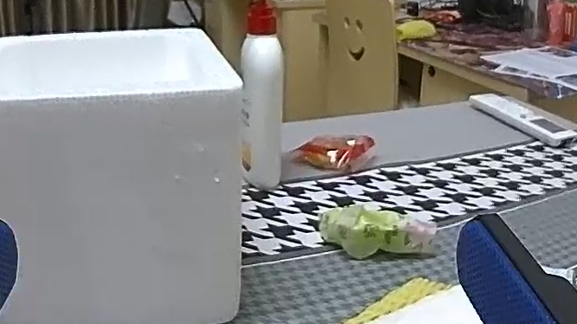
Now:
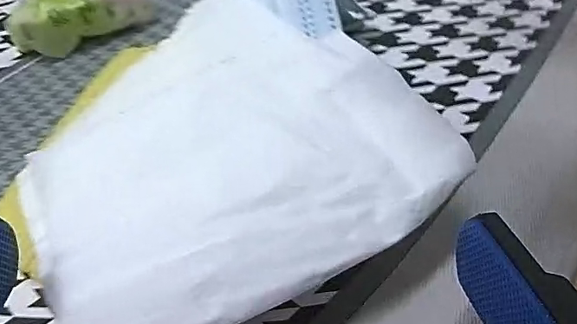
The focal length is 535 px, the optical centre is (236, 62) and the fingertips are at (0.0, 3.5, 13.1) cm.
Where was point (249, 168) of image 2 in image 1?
out of view
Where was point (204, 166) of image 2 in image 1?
out of view
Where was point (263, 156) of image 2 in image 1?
out of view
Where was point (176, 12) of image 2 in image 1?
[448, 253]
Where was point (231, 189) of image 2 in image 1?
out of view
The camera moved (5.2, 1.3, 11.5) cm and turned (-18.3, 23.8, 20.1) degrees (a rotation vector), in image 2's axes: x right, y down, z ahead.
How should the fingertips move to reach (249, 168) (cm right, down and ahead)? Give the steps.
In image 1: out of view, so can't triangulate
Depth ≈ 12.8 cm
Right of the camera = (x − centre x) × depth ÷ focal length = (249 − 236) × 12.8 ÷ 535 = 0.3 cm
Down from the camera = (y − centre y) × depth ÷ focal length = (168 − 62) × 12.8 ÷ 535 = 2.5 cm
From the fingertips = (right, down, depth) − fingertips = (0.3, 2.5, 12.8) − (0.0, 3.5, 13.1) = (0.3, -1.0, -0.3) cm
Would closing now pinch that exact spot? yes
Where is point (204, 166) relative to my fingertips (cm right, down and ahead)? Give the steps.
In image 1: out of view, so can't triangulate
Depth ≈ 13.0 cm
Right of the camera = (x − centre x) × depth ÷ focal length = (204 − 236) × 13.0 ÷ 535 = -0.8 cm
Down from the camera = (y − centre y) × depth ÷ focal length = (166 − 62) × 13.0 ÷ 535 = 2.5 cm
From the fingertips = (right, down, depth) − fingertips = (-0.8, 2.5, 13.0) − (0.0, 3.5, 13.1) = (-0.8, -1.0, -0.1) cm
Would closing now pinch that exact spot? yes
